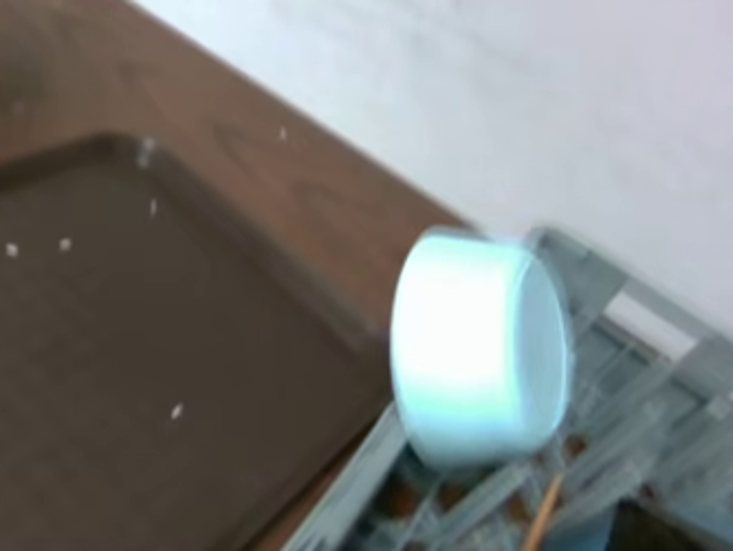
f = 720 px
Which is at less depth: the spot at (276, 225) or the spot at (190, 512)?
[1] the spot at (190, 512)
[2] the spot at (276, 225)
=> 1
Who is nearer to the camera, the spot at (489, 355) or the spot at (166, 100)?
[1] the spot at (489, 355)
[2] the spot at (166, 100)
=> 1
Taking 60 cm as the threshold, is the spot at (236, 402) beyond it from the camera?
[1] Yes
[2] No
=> 2
